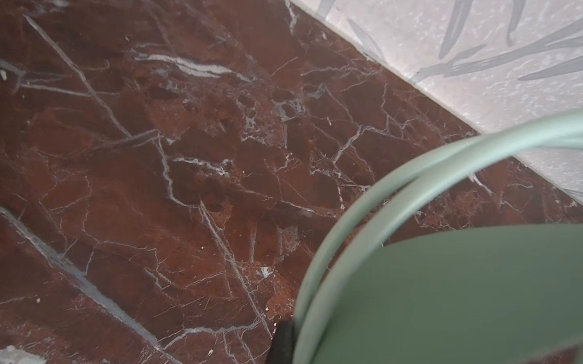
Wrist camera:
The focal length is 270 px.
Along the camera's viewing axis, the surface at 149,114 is twenty-eight centimetres out.
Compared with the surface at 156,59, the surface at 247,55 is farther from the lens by five centimetres.
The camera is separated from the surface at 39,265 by twenty-one centimetres.
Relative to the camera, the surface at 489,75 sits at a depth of forty-six centimetres.
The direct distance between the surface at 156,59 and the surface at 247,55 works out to eleven centimetres.
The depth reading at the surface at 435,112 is forty-seven centimetres.
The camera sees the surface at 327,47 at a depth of forty-one centimetres.
